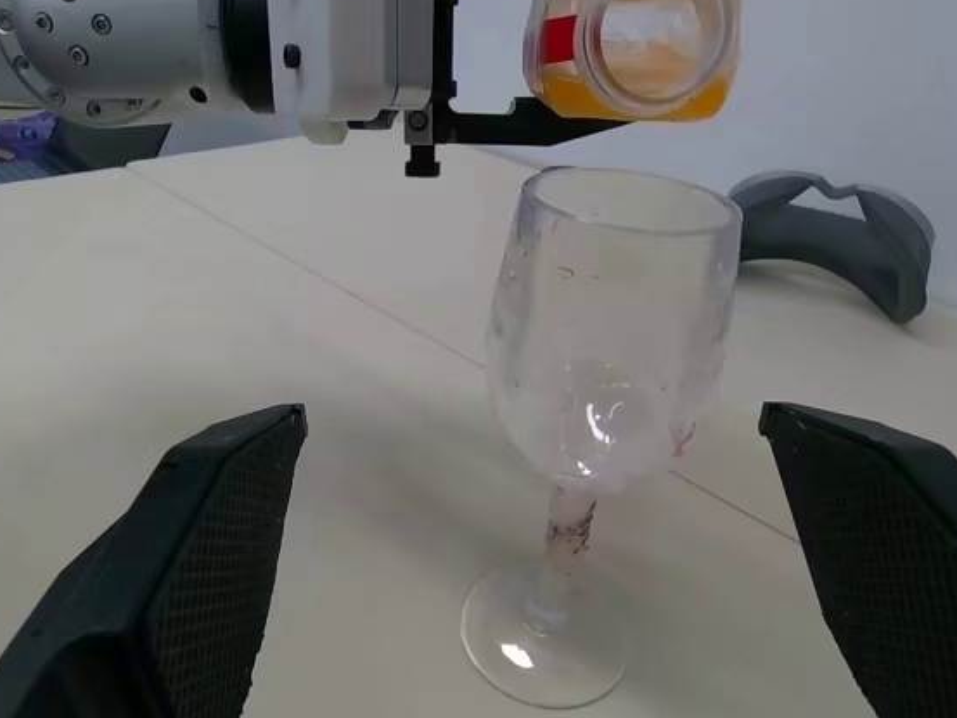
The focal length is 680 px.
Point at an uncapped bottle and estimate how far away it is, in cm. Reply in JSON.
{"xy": [629, 42], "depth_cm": 17.8}
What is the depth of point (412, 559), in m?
0.282
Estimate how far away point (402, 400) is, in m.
0.378
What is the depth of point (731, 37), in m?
0.177
